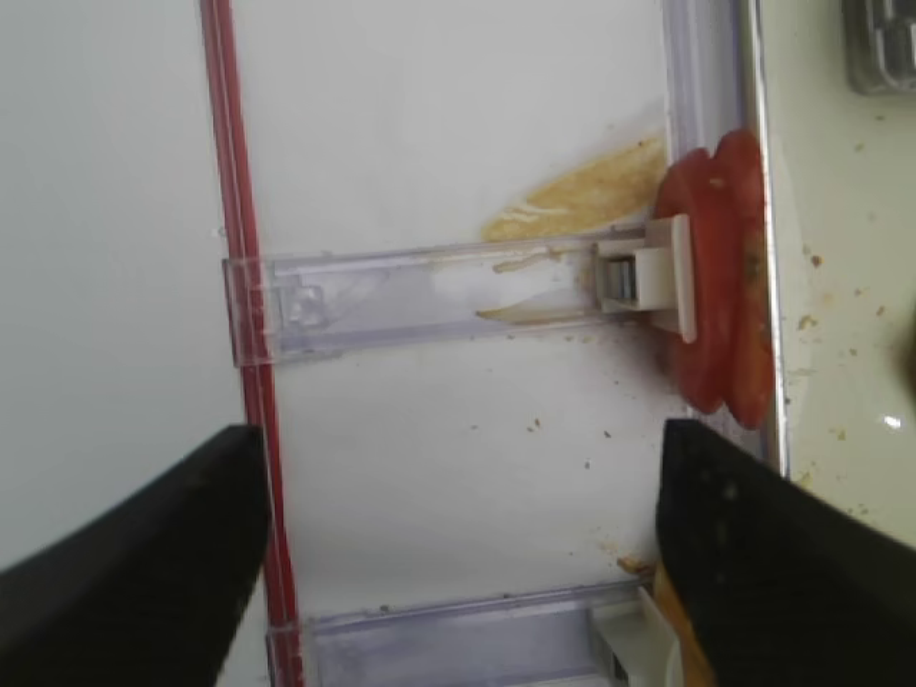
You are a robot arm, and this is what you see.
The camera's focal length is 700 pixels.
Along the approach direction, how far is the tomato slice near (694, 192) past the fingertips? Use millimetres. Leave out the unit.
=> 113
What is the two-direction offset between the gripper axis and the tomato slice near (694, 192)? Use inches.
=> 2.9 right and 1.0 up
